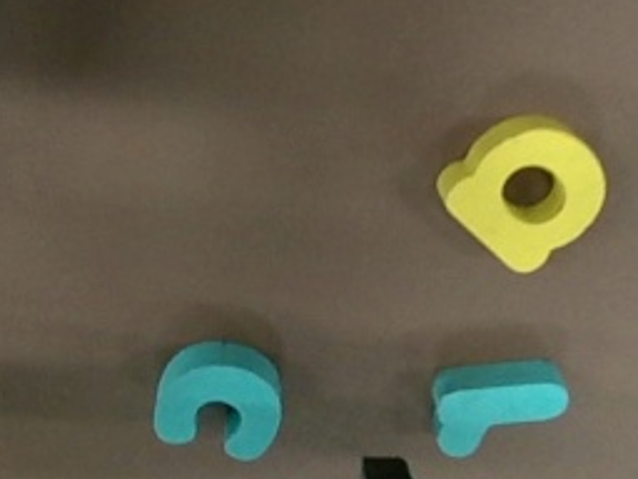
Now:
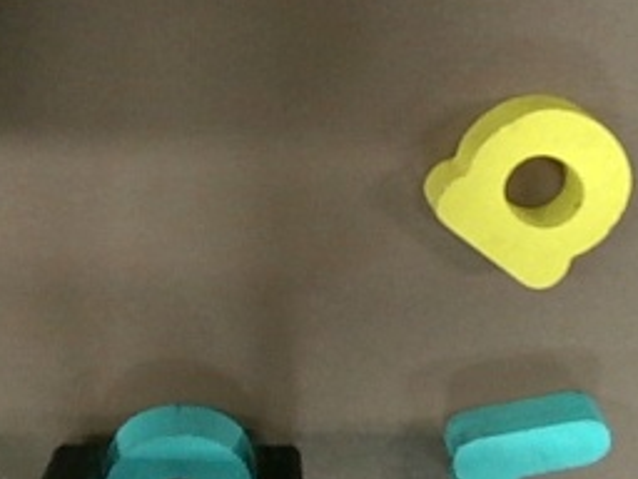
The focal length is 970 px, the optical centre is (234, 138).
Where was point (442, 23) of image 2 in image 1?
[466, 51]
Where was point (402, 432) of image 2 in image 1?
[397, 380]
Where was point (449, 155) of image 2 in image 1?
[460, 158]
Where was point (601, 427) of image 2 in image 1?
[562, 390]
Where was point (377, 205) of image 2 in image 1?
[398, 192]
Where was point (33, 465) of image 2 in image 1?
[94, 380]
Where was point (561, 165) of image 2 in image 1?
[550, 175]
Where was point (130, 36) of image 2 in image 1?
[216, 38]
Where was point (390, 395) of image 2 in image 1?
[392, 348]
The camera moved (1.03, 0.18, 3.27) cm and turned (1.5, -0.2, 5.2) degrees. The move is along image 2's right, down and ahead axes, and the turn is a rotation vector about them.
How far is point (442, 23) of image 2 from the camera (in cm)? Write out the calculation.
Match in image 1: (466, 51)
Lens distortion: small
Without the rotation = (466, 51) rotated by (-1.5, 0.2, -5.2) degrees = (461, 56)
Disparity in y = 56 - 23 = 33 px
Pixels from centre = 56 - 138 = -82 px
Depth = (focal length · move down - pixels from centre · move ahead) / disparity = (970 · 0.18 - (-82) · 3.27) / 33 = (174.6 - (-268.14)) / 33 = 442.74 / 33 = 13.4 cm
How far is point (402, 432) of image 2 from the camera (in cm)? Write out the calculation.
Match in image 1: (397, 380)
Lens distortion: small
Without the rotation = (397, 380) rotated by (-1.5, 0.2, -5.2) degrees = (424, 391)
Disparity in y = 391 - 432 = -41 px
Pixels from centre = 391 - 138 = 253 px
Depth = (focal length · move down - pixels from centre · move ahead) / disparity = (970 · 0.18 - 253 · 3.27) / (-41) = (174.6 - 827.31) / (-41) = -652.71 / (-41) = 15.9 cm
